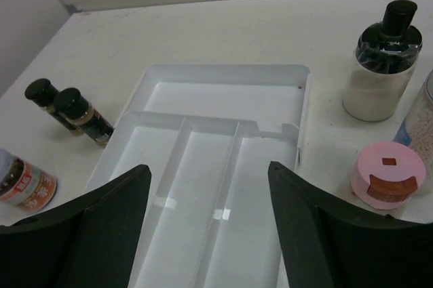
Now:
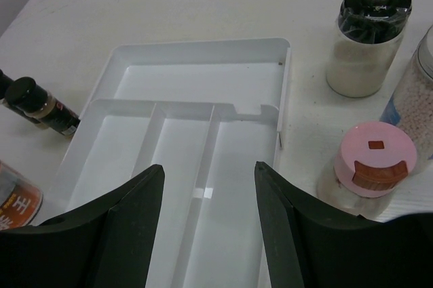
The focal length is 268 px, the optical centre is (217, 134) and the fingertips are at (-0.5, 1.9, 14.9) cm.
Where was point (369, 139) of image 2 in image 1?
[383, 156]
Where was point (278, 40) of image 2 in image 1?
[299, 66]
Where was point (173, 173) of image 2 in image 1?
[197, 183]
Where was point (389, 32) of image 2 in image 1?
[401, 65]
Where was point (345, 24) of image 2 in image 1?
[362, 55]
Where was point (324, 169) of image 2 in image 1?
[339, 185]
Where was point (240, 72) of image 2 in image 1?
[263, 93]
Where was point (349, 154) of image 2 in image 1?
[365, 169]
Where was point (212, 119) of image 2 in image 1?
[237, 134]
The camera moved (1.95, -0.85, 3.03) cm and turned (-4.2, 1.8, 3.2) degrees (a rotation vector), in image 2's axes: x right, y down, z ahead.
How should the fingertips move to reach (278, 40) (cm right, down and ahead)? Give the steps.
In image 1: (299, 66)
Lens distortion: small
Without the rotation = (299, 66) rotated by (4.2, -1.8, -3.2) degrees = (287, 41)
Disparity in x = 287 - 278 = 9 px, too small to triangulate
Depth by eye ~ 33.6 cm
Right of the camera = (x - centre x) * depth / focal length = (278 - 217) * 33.6 / 268 = 7.6 cm
Down from the camera = (y - centre y) * depth / focal length = (40 - 134) * 33.6 / 268 = -11.8 cm
Offset = (right, down, depth) - fingertips = (7.6, -11.8, 33.6) - (-0.5, 1.9, 14.9) = (8.1, -13.7, 18.7) cm
Between the fingers? no
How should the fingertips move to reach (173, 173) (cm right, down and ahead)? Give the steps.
In image 1: (197, 183)
Lens distortion: small
Without the rotation = (197, 183) rotated by (4.2, -1.8, -3.2) degrees = (191, 164)
Disparity in x = 191 - 173 = 18 px
Pixels from centre = 191 - 217 = -26 px
Depth = (focal length * move right - pixels from centre * move ahead) / disparity = (268 * 1.95 - (-26) * 3.03) / 18 = (522.6 - (-78.78)) / 18 = 601.38 / 18 = 33.4 cm
Right of the camera = (x - centre x) * depth / focal length = (173 - 217) * 33.4 / 268 = -5.5 cm
Down from the camera = (y - centre y) * depth / focal length = (173 - 134) * 33.4 / 268 = 4.9 cm
Offset = (right, down, depth) - fingertips = (-5.5, 4.9, 33.4) - (-0.5, 1.9, 14.9) = (-5.0, 3.0, 18.5) cm
Between the fingers? no
